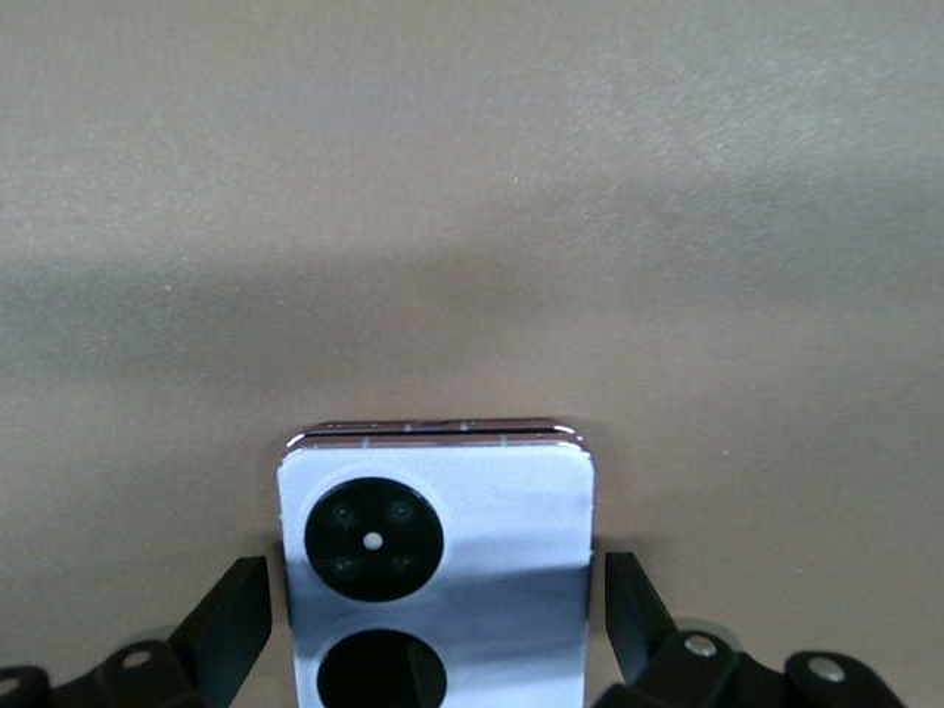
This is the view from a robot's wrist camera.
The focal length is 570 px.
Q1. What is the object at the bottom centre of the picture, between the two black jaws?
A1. It is a pale lavender folding phone, folded shut.

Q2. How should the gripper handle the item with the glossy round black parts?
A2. Grip its sides gently

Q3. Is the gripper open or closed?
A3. The gripper is open, with its jaws apart.

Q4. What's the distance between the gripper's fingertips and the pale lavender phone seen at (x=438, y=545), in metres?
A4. 0.035

